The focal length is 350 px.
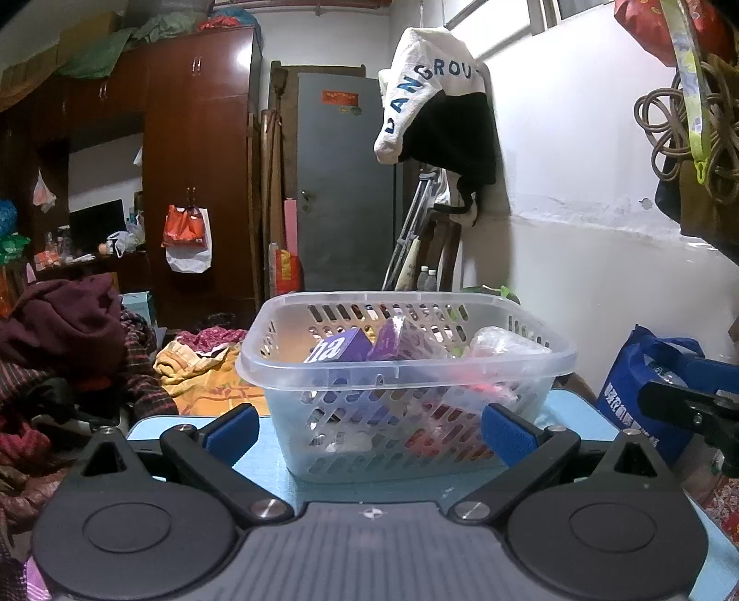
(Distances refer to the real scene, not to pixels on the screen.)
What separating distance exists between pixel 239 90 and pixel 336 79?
78.1 cm

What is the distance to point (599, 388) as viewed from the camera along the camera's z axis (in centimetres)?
76.8

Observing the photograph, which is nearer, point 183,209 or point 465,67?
point 465,67

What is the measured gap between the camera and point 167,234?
192.1 centimetres

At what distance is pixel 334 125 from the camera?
2257mm

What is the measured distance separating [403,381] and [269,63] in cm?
302.2

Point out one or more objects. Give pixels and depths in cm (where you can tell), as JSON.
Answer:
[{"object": "crinkled clear packet", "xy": [503, 342]}, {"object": "clear slotted plastic basket", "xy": [407, 364]}, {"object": "purple box", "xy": [339, 348], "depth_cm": 25.4}, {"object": "light blue tabletop", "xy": [153, 427], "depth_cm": 32.9}, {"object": "bedding", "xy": [202, 370], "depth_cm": 98.5}]

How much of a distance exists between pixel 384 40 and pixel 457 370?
10.454 feet

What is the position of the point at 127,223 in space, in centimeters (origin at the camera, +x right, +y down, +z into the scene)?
(-188.6, -81.9, 211.2)

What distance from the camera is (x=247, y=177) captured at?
2011 mm

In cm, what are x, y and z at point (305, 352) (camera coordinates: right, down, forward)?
(-7.4, 2.8, 39.9)

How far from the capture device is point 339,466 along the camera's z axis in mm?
279

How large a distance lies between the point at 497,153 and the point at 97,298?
1.44 metres

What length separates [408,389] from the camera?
24.7 centimetres

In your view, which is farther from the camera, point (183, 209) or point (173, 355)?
point (183, 209)

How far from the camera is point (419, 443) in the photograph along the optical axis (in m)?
0.28

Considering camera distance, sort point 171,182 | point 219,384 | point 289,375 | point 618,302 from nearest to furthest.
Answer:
point 289,375 < point 618,302 < point 219,384 < point 171,182

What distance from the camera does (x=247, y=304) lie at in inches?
89.80
